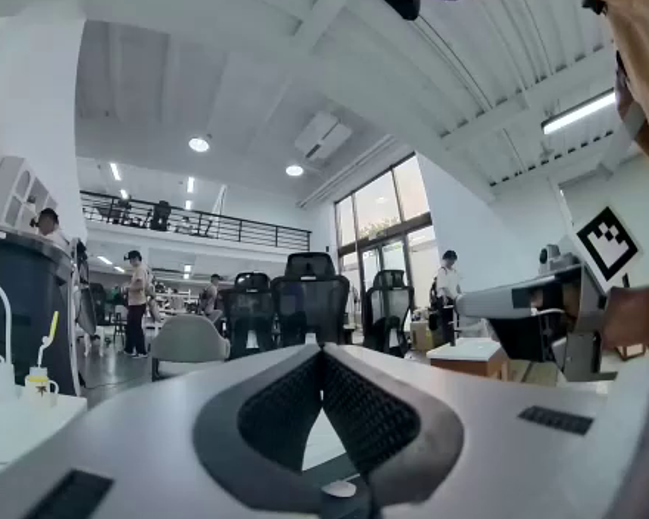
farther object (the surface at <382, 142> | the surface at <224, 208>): the surface at <224, 208>
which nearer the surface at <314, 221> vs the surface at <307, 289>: the surface at <307, 289>
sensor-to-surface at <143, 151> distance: 4.36m
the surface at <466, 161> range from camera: 2.50m
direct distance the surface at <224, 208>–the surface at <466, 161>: 5.94m
